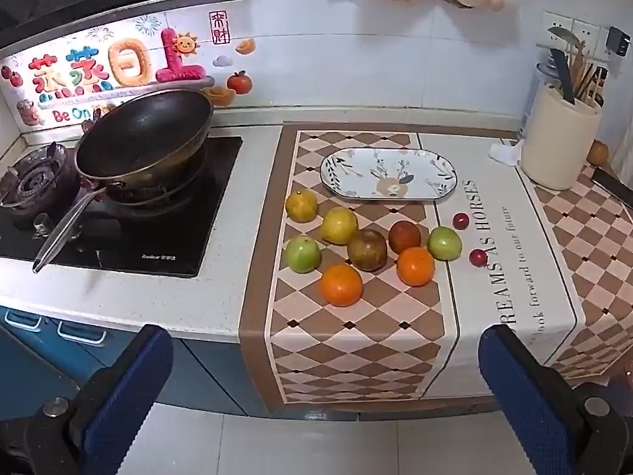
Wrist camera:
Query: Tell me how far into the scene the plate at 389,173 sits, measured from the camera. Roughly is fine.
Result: It's 30 inches away.
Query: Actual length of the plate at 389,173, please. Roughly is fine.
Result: It's about 11 inches long.
